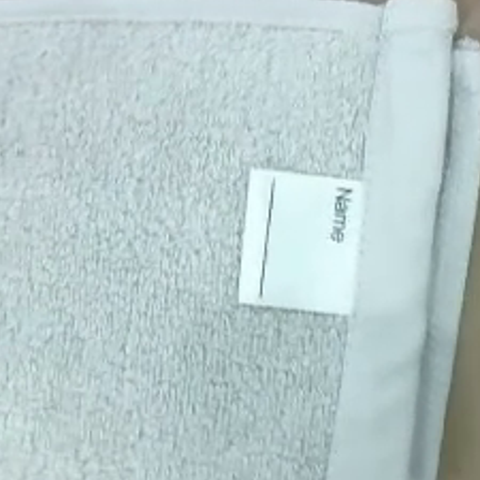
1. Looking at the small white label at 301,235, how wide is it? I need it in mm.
28 mm
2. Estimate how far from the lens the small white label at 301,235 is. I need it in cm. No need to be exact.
18 cm
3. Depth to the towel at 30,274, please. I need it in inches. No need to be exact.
7 in
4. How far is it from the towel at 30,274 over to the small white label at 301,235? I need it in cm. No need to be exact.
7 cm
